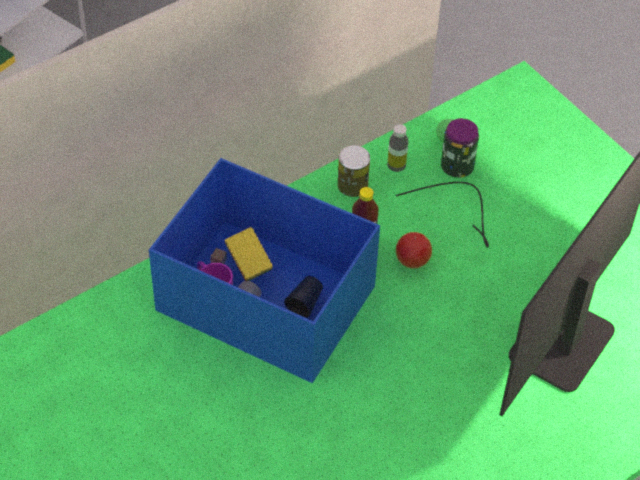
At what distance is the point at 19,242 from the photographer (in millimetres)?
3603

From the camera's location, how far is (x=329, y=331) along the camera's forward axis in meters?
3.103

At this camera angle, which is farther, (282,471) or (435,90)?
(435,90)

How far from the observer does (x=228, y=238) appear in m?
3.251

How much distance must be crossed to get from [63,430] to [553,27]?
2.602 m

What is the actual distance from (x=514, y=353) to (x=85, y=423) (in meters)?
0.923

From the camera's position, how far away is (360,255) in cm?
308.8

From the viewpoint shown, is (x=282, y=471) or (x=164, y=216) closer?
(x=282, y=471)

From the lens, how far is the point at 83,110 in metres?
3.421

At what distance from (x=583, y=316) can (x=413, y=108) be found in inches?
52.37

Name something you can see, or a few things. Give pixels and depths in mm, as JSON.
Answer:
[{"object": "bottle", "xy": [398, 149], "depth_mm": 3466}, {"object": "jar", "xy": [460, 148], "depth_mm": 3433}]

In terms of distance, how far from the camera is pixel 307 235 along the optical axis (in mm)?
3290

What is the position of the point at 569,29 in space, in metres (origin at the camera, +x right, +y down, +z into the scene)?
(0.854, -0.721, 4.978)

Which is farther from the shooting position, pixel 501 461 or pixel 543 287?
pixel 501 461

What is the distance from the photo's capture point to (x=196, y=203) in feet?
10.538

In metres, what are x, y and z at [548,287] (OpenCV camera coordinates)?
(0.437, 0.091, 2.782)

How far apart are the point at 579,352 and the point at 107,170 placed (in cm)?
125.2

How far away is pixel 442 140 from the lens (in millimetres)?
3564
